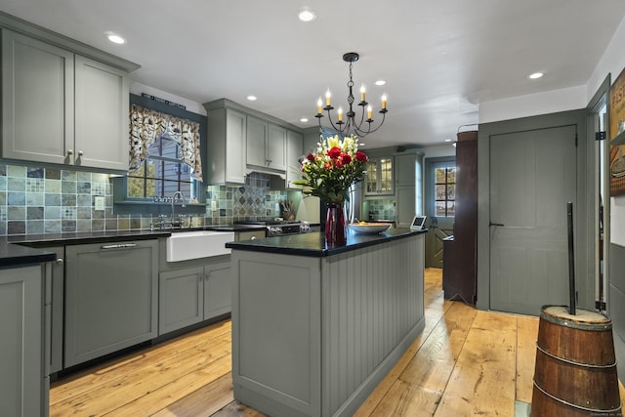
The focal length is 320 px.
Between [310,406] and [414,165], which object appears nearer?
[310,406]

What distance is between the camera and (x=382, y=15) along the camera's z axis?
2.08m

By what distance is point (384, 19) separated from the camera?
2.12 m

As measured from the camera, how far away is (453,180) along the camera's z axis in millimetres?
6469

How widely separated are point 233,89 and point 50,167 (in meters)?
1.76

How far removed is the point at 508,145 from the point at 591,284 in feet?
5.23

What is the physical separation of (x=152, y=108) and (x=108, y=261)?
5.63ft

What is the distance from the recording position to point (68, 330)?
216 centimetres

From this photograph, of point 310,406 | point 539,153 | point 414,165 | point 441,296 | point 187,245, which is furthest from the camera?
point 414,165

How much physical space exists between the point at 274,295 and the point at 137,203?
2132 mm

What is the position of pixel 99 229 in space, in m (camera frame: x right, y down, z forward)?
(-1.91, 0.19, 2.89)

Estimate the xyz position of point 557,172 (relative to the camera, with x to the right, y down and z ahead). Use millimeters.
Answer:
(2519, -372, 3318)

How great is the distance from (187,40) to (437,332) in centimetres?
325

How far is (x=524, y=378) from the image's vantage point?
217cm

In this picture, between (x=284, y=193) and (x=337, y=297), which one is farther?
(x=284, y=193)

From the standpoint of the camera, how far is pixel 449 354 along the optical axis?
252 cm

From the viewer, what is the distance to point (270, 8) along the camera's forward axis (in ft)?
6.65

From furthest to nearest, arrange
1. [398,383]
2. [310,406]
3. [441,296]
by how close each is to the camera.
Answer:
[441,296]
[398,383]
[310,406]

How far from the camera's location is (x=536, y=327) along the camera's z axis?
124 inches

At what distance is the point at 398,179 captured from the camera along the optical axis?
6.34m

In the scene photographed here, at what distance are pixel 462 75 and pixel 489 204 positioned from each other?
150 centimetres

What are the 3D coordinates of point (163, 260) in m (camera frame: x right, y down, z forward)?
(-1.26, 0.44, 2.73)

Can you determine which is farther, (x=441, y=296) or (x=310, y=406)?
(x=441, y=296)
